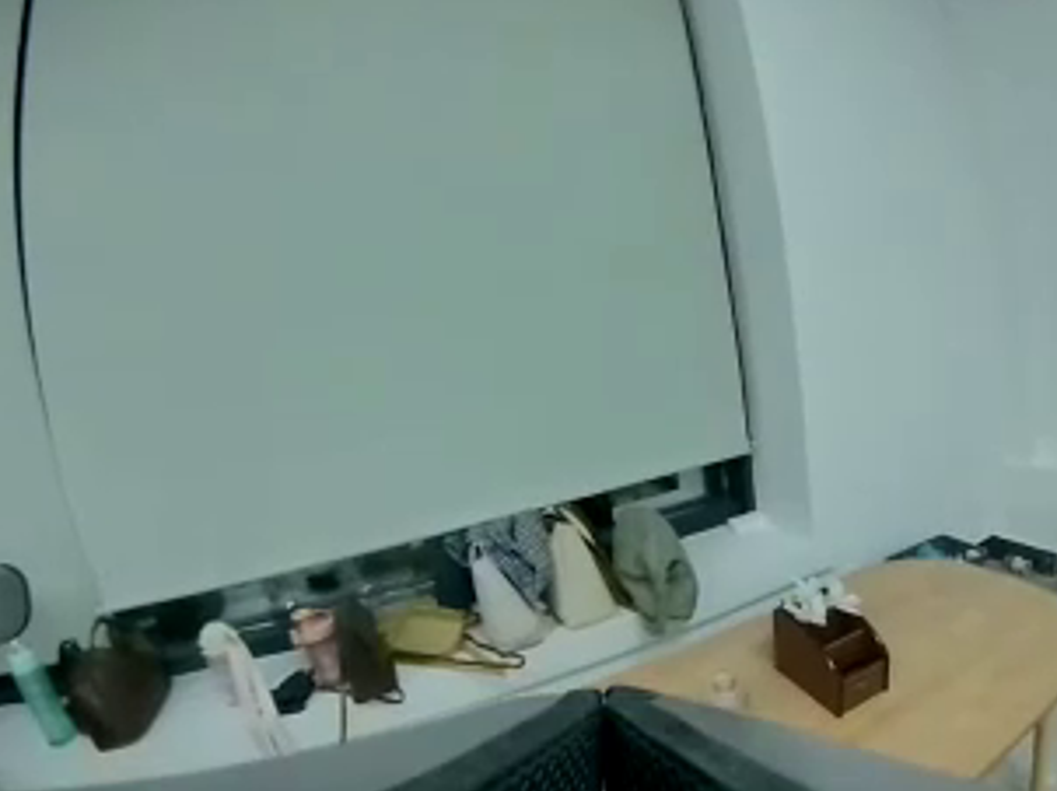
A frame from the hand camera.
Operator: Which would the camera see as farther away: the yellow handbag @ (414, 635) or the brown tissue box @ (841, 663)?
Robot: My answer is the yellow handbag.
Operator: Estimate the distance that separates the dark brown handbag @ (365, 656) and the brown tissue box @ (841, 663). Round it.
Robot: Around 34 in.
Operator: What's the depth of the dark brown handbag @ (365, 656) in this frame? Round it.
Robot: 38 in, roughly.
